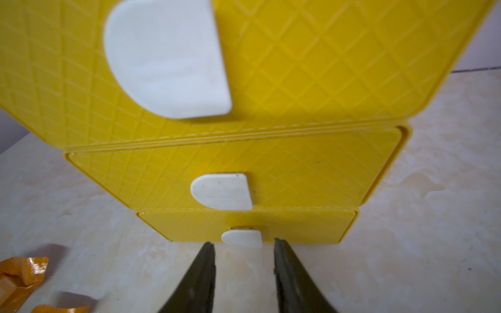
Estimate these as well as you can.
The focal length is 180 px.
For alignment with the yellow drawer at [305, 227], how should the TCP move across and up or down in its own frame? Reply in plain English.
Move 5.2 cm right and 3.6 cm down.
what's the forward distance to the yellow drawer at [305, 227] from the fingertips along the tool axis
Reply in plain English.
Roughly 4.6 cm.
